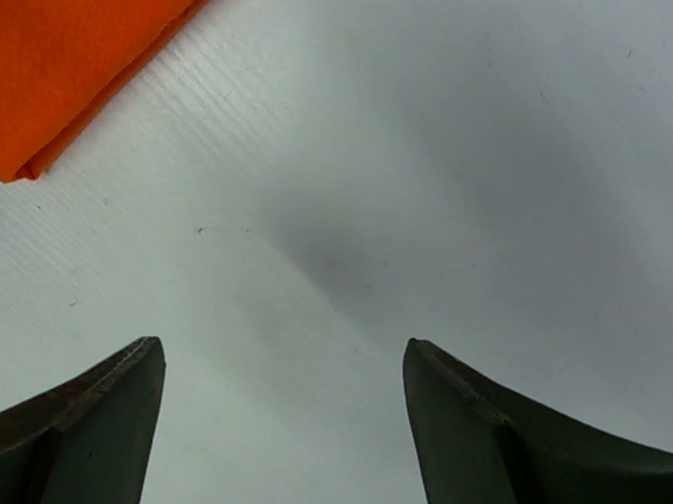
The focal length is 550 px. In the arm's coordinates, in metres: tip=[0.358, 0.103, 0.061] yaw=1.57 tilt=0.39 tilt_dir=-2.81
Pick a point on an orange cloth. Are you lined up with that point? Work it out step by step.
Orange cloth: pixel (11, 36)
Spot straight below the gripper: (304, 255)
Error right in the image ~ -0.086 m
Error up in the image ~ 0.076 m
Image right, in the arm's axes = (cos(yaw), sin(yaw)) = (cos(1.57), sin(1.57)) = (0.001, 1.000)
Image up, in the arm's axes = (-sin(yaw), cos(yaw)) = (-1.000, 0.001)
Move = error right * image right + error up * image up = -0.086 * (0.001, 1.000) + 0.076 * (-1.000, 0.001) = (-0.076, -0.086) m
Goal = tip + move = (0.358, 0.103) + (-0.076, -0.086) = (0.282, 0.017) m
Length of the move = sqrt((-0.076)**2 + (-0.086)**2) = 0.115 m
Lined up (within 0.02 m)? 0.115 >= 0.02, so no
